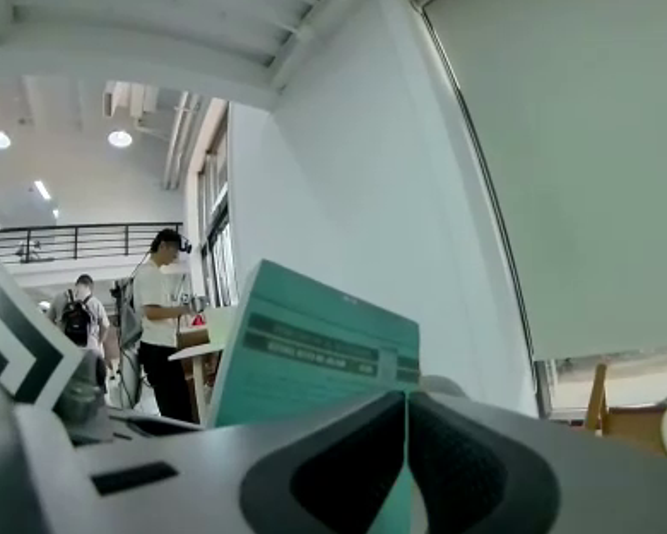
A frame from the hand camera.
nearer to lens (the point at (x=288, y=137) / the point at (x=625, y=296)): the point at (x=625, y=296)
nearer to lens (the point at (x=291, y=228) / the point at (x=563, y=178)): the point at (x=563, y=178)
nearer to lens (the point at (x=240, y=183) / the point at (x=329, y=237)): the point at (x=329, y=237)
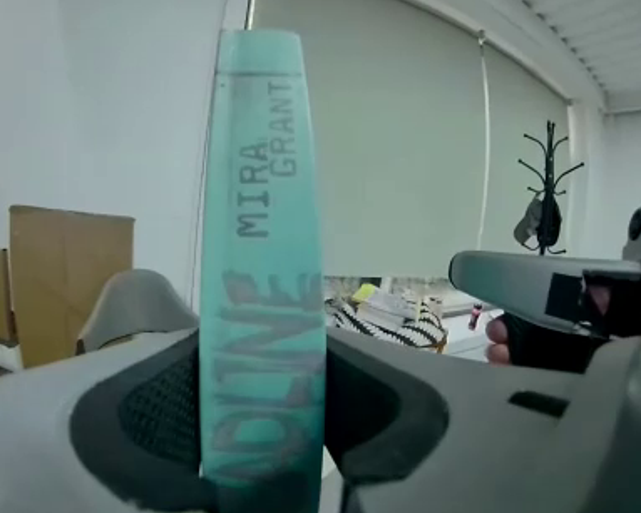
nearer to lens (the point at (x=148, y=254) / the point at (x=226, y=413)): the point at (x=226, y=413)
